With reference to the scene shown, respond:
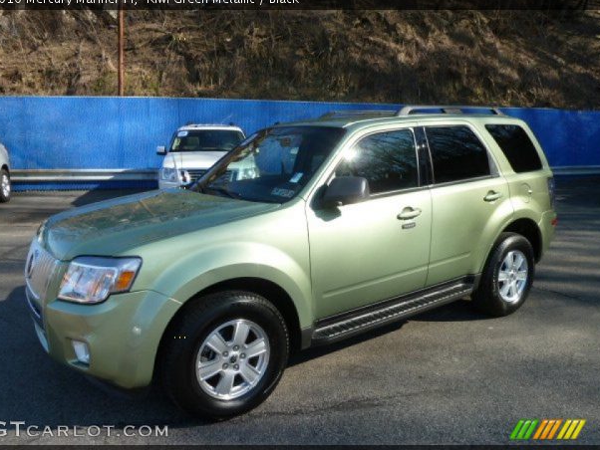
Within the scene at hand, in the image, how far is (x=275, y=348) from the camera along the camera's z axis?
11.7 ft

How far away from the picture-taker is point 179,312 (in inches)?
129

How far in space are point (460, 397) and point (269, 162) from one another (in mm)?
2176

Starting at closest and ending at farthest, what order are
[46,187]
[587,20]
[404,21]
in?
[46,187]
[404,21]
[587,20]

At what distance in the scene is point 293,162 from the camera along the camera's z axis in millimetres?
4283

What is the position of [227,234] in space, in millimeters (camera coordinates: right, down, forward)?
(-427, 56, 3388)

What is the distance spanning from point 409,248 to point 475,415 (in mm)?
1260

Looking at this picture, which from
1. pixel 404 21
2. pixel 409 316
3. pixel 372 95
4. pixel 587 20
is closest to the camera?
pixel 409 316

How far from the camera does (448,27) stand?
1112 inches

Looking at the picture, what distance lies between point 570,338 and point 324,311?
238cm

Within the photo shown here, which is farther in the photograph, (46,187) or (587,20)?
(587,20)

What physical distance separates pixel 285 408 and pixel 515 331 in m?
2.42

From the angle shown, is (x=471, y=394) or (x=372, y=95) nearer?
(x=471, y=394)

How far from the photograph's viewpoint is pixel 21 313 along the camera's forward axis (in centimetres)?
522

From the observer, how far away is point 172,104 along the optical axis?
50.4 feet

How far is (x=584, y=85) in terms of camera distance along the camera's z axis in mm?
26473

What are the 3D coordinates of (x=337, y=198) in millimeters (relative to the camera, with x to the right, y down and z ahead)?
(243, -172, 3740)

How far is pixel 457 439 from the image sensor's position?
3.28 metres

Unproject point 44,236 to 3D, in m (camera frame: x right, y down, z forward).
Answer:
(-1.69, 0.08, 3.78)

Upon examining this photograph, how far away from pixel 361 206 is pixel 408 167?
69 cm

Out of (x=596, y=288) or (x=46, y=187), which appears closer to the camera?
(x=596, y=288)

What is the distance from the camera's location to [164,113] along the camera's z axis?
15.3 metres

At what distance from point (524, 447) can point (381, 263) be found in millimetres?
1472
